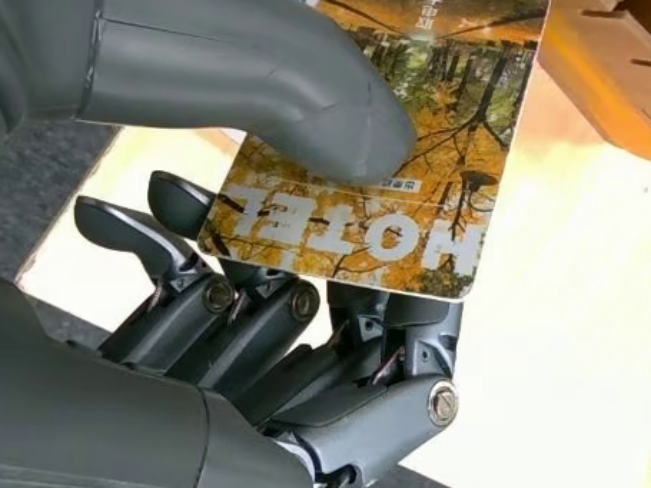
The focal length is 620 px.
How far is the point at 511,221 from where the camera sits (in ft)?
1.042

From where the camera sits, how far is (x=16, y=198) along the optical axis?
90.9cm

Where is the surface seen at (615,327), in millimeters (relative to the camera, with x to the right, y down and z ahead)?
(179, 51, 360)

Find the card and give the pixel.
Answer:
(457, 108)

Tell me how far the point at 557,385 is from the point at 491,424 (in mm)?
48

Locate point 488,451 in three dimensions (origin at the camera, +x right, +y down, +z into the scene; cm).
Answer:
(10.0, 12.7, 36.3)

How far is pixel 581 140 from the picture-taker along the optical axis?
315 millimetres

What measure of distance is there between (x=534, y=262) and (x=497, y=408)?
0.302 feet

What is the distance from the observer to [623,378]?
376 mm

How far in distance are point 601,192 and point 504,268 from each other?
0.071 metres

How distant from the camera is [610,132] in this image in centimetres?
29.5

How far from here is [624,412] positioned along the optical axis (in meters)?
0.387

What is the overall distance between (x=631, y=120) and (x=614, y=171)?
0.069 metres

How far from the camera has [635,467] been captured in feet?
1.336

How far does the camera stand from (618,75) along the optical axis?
0.237 metres
